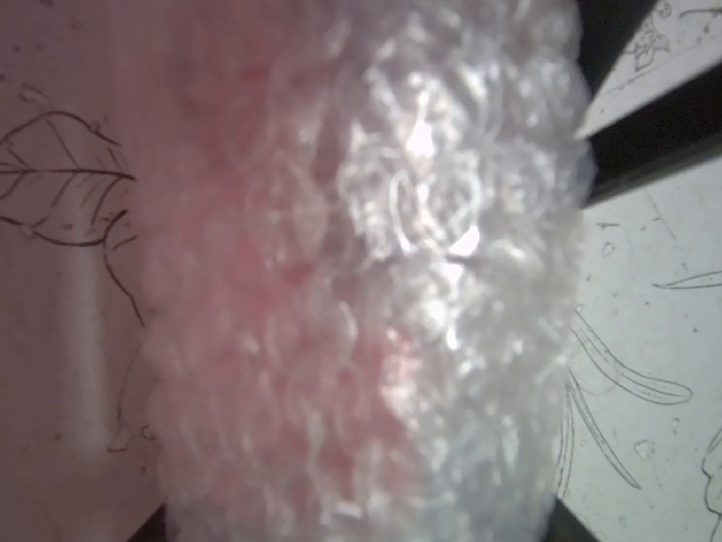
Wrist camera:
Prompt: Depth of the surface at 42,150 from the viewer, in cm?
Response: 8.4 centimeters

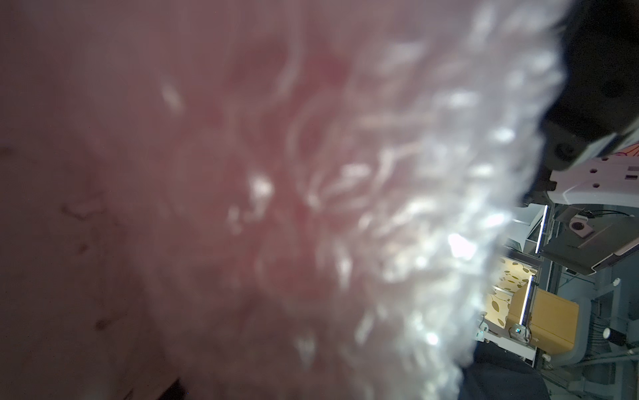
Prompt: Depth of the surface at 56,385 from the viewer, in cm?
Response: 5.0 centimeters

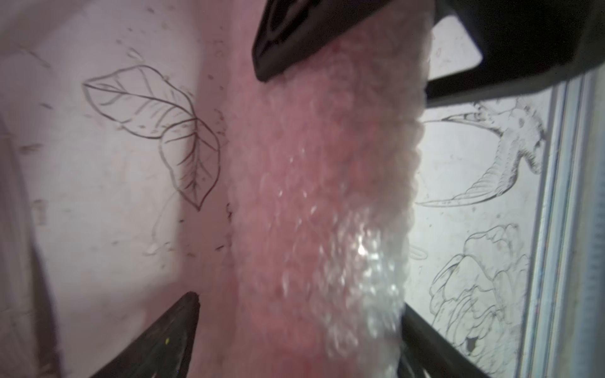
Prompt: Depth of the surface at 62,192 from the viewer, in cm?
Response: 8.4 centimeters

